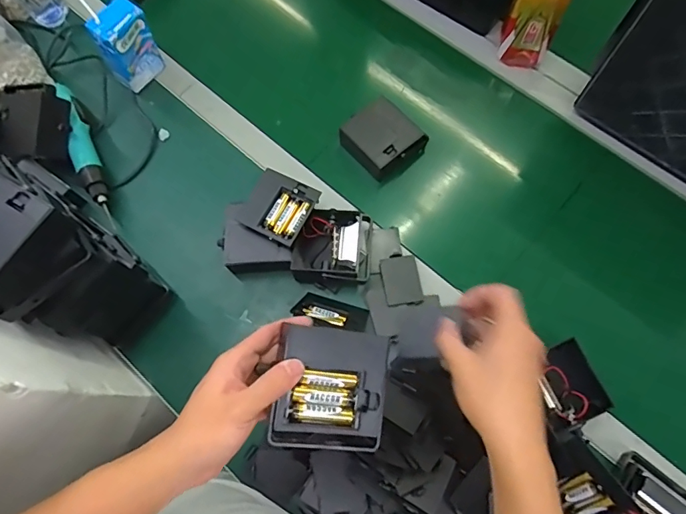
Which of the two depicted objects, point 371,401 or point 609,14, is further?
point 609,14

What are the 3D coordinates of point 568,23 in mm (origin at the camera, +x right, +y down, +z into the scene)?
(306, -318, 631)

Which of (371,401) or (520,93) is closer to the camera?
(371,401)

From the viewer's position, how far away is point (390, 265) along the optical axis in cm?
59.1

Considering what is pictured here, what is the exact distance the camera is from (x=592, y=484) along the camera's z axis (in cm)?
47.1

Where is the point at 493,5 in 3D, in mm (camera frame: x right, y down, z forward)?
(222, -371, 684)

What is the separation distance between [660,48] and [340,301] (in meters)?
0.459

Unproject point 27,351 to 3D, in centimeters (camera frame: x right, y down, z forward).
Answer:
(-27.4, 8.2, 40.2)

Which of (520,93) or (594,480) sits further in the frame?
(520,93)

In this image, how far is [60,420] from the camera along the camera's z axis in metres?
0.428

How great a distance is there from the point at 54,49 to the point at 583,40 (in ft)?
2.547

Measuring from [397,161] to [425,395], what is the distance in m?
0.308

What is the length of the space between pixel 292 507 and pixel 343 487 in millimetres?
67

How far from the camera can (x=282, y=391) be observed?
13.54 inches

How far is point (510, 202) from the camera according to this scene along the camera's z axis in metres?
0.811

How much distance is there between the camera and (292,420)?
355mm

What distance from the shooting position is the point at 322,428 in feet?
1.188

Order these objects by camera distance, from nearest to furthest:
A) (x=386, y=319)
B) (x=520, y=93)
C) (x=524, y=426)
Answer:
(x=524, y=426)
(x=386, y=319)
(x=520, y=93)

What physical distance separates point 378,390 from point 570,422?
0.899 ft

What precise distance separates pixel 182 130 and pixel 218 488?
0.483 metres

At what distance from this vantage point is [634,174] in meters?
0.688

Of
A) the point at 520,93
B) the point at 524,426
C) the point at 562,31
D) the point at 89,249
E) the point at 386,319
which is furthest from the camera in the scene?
the point at 520,93

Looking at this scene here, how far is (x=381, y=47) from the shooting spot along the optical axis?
828 millimetres
